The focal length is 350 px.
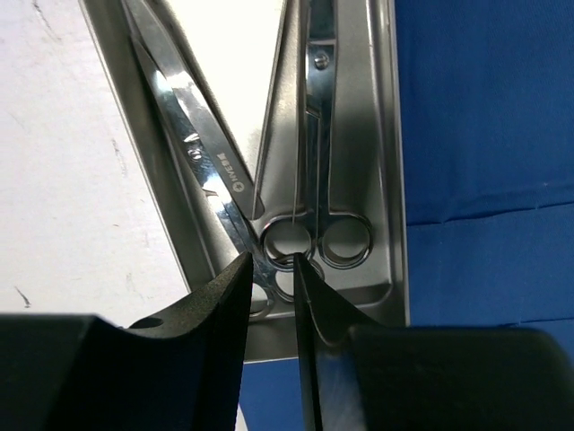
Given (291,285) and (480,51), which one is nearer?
(480,51)

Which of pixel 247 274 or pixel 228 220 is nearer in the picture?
pixel 247 274

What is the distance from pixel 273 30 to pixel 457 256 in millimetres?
127

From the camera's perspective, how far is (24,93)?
14.2 centimetres

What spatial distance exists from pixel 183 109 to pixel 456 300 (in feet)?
0.512

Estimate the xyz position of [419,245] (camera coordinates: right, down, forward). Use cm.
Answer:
(6.2, 1.3, 16.3)

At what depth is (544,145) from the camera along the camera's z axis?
141 millimetres

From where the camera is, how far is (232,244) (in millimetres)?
165

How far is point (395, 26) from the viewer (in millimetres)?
124

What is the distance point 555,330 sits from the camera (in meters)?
0.180

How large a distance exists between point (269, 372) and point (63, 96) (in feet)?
0.561

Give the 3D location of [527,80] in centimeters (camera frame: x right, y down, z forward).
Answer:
(9.1, -5.2, 13.1)

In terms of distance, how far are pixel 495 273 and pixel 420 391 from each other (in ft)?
0.538

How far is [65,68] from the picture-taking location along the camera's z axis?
13.7cm

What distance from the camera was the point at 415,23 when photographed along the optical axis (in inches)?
4.90

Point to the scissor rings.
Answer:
(271, 260)

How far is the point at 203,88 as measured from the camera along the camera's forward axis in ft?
0.446
